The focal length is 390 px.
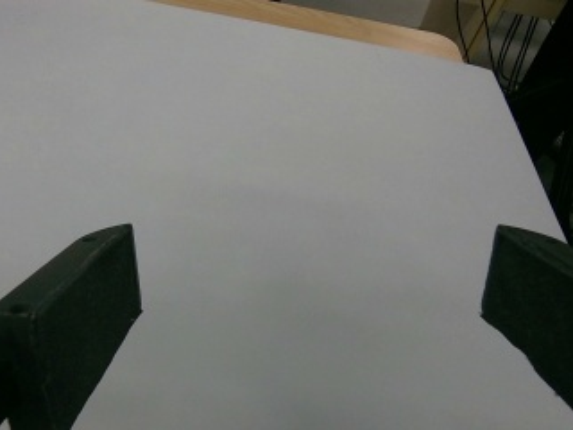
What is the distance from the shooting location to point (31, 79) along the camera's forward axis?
0.234 metres

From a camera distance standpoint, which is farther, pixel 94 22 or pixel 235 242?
pixel 94 22

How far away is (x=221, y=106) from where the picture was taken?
243 mm

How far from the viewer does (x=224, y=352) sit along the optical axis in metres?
0.147

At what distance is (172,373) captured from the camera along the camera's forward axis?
0.140 m

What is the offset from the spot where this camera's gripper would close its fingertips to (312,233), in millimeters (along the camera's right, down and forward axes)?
(6, 3, 77)

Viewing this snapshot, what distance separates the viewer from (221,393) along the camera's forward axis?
0.138 meters

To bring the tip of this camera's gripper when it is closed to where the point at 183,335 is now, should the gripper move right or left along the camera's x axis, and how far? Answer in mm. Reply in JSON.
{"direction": "left", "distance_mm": 46}

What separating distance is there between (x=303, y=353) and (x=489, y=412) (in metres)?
0.073

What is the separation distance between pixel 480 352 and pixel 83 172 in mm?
201

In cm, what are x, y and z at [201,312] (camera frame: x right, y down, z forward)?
(-3.4, 3.9, 15.6)

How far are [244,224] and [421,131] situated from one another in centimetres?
14.1

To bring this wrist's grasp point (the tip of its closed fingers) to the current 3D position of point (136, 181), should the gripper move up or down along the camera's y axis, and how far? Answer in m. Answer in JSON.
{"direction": "up", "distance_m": 0.023}

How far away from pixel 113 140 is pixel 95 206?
0.048m

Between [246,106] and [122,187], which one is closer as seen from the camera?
[122,187]

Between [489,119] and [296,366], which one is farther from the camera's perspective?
[489,119]

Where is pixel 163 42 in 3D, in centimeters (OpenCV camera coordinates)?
(-9.1, -12.7, 28.3)

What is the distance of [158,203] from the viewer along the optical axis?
0.188 metres

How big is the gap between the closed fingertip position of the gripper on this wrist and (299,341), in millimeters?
60

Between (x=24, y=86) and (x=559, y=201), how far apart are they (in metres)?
1.179

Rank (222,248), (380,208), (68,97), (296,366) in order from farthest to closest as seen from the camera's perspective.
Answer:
(68,97)
(380,208)
(222,248)
(296,366)

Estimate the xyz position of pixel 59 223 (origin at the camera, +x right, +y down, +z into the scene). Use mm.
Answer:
(-103, 4, 173)

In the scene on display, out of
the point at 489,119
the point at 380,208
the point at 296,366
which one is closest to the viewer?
the point at 296,366

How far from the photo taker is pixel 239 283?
0.548 ft

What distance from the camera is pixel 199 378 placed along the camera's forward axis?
14.0cm

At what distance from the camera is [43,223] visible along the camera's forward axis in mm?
172

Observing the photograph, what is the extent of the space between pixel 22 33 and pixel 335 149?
23.4 centimetres
